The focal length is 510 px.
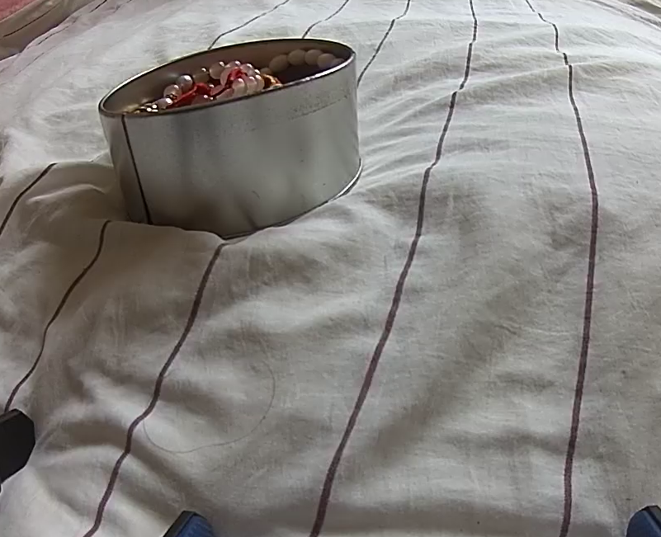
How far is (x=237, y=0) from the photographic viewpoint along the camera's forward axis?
1.483ft

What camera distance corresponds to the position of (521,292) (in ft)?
0.428

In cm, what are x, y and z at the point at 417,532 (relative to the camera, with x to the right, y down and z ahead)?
(1.7, 5.5, 9.5)

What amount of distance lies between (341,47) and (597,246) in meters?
0.130

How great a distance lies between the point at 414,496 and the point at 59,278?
0.455 ft

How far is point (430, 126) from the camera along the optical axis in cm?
20.7

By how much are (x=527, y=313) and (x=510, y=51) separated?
0.207 metres

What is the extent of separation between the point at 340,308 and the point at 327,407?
0.095 ft

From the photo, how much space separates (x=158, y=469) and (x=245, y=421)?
0.026m

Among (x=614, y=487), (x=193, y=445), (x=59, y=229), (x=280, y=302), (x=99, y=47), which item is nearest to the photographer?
(x=614, y=487)

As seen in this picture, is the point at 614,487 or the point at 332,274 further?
the point at 332,274

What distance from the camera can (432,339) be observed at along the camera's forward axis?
0.126 metres

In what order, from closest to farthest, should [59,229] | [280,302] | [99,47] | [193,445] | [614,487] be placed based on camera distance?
[614,487]
[193,445]
[280,302]
[59,229]
[99,47]

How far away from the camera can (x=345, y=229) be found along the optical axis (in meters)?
0.157

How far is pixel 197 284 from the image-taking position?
0.476 feet

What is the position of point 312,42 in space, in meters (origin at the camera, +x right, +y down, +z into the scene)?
(-0.012, -0.102, 0.213)

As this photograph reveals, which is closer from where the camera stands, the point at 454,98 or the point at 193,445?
the point at 193,445

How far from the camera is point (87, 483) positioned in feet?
0.373

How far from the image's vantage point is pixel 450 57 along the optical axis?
10.43 inches

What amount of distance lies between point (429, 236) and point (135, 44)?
0.988 feet

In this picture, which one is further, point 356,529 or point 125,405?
point 125,405

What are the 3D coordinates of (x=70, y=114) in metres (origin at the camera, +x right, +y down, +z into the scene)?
(-0.143, -0.090, 0.244)

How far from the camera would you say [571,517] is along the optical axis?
0.090 meters
